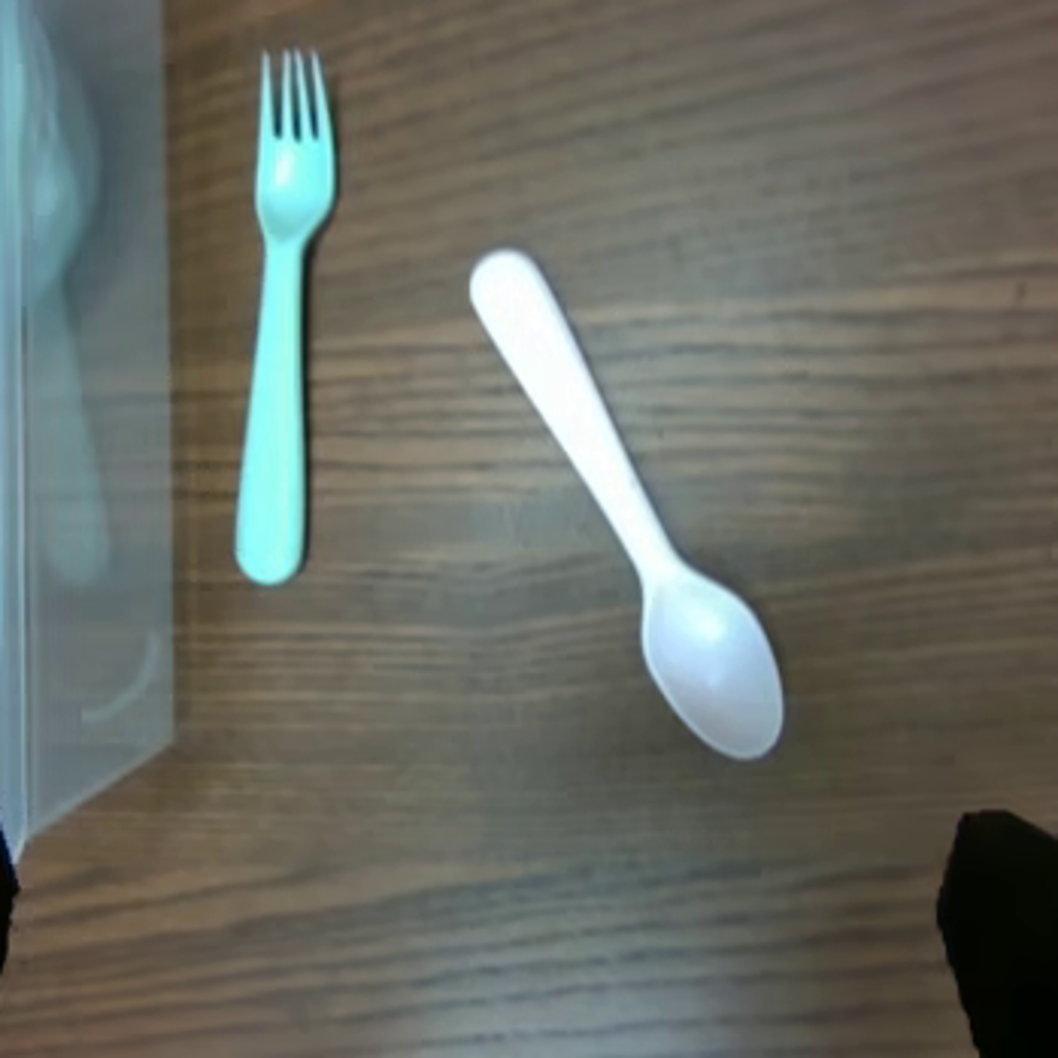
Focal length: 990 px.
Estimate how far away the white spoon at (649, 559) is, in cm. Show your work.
Physical span ≈ 15.9 cm
Edge pixels: (473, 275), (768, 751)
Apparent span = √((768 - 473)² + (751 - 275)²) = 560 px
Distance = focal length · physical span / apparent span = 990 · 15.9 / 560 = 28.1 cm
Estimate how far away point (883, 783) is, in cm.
27.2
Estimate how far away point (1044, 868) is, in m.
0.08
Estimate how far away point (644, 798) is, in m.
0.29
